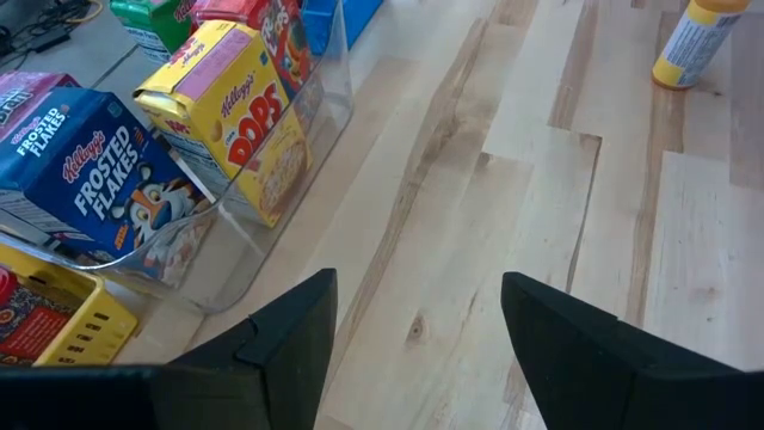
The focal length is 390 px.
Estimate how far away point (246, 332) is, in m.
0.069
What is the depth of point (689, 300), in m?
0.237
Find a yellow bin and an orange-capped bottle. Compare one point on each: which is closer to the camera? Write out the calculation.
Yellow bin: at (100, 329), depth ≈ 24.2 cm
Orange-capped bottle: at (695, 40), depth ≈ 28.9 cm
Compare the depths: 24.2 < 28.9
Closer to the camera: yellow bin
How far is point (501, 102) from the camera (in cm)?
34.3
